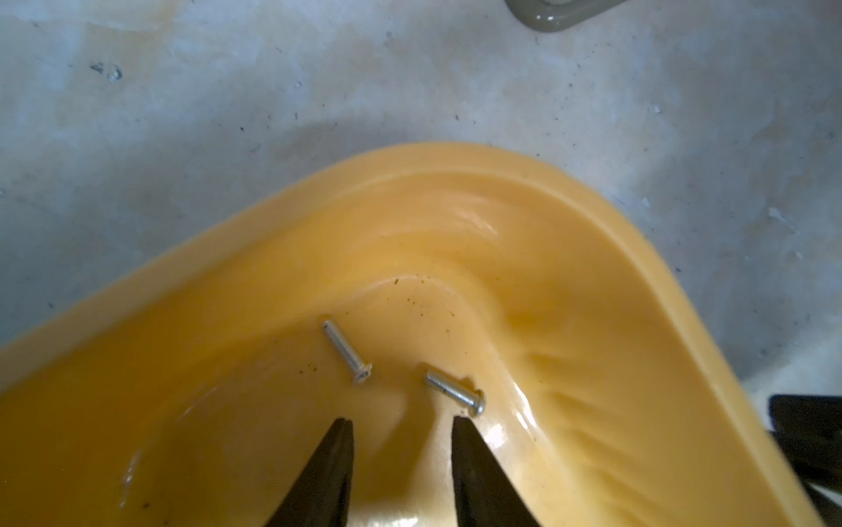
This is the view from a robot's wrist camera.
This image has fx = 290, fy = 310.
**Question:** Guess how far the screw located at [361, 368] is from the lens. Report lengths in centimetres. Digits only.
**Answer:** 10.3

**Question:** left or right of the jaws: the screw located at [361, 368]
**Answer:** left

